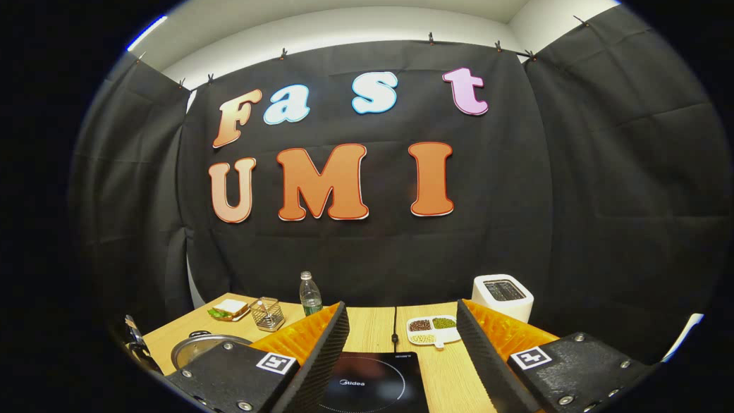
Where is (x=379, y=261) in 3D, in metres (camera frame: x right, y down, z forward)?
(0.045, 0.241, 0.849)

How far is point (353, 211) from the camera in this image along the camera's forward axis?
859 millimetres

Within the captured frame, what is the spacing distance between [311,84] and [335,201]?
2.097 ft

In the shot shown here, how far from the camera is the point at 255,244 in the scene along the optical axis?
2.983 feet

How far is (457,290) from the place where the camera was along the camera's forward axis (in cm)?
80.9

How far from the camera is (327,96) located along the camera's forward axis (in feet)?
2.901

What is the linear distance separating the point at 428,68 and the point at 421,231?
83.0 cm

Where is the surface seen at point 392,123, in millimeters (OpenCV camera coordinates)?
(94, -375, 848)

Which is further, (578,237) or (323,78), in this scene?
(323,78)

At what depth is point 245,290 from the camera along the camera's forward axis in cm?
92.2

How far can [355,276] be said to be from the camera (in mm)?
861

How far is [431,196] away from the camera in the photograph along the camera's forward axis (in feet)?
2.717

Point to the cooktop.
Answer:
(368, 398)

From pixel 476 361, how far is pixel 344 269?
32.40 inches

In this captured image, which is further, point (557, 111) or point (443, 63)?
point (443, 63)

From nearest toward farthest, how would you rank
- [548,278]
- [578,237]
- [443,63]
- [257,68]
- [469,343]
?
[469,343]
[578,237]
[548,278]
[443,63]
[257,68]

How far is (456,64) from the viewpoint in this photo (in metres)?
0.817

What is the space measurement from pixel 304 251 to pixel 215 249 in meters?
0.467
